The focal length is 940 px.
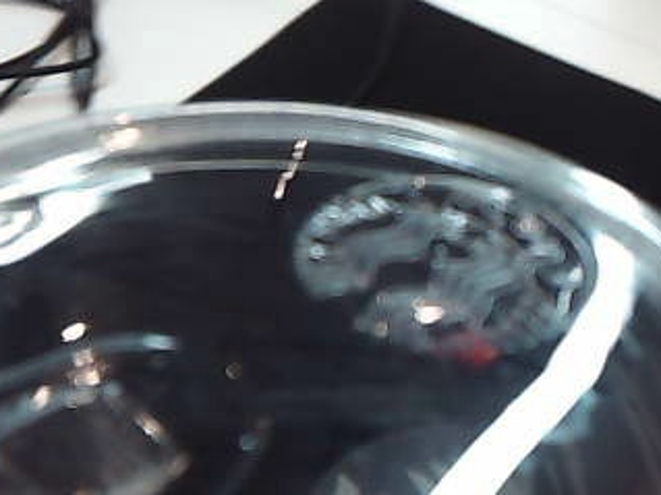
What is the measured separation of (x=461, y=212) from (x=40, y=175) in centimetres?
12.4

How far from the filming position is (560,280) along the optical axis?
26.3cm

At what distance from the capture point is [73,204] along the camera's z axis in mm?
266

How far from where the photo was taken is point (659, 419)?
0.226 meters

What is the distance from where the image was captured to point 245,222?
0.888 feet

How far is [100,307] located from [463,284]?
9.8cm

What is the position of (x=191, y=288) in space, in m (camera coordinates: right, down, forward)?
(-0.038, 0.011, 0.255)

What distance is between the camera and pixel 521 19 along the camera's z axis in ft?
1.249

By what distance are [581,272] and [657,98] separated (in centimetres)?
11.8

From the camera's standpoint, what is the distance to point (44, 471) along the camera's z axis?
216 mm

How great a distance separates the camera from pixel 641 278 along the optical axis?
0.264m

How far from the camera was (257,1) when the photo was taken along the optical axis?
1.203 feet

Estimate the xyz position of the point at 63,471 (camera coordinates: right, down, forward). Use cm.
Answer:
(-6.1, 5.1, 21.6)

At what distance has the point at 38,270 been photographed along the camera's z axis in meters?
0.251

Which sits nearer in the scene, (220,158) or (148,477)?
(148,477)

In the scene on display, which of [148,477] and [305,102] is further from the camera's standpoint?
[305,102]

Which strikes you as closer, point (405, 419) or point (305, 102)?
point (405, 419)

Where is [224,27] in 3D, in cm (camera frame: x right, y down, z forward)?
(-3.9, -8.1, 35.0)

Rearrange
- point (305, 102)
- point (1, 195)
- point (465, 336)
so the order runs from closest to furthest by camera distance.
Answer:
1. point (465, 336)
2. point (1, 195)
3. point (305, 102)

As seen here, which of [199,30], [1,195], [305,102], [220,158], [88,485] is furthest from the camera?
[199,30]

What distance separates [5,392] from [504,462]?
120 mm

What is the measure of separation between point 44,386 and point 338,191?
0.335 ft

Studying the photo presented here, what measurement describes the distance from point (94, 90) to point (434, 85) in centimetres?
11.6
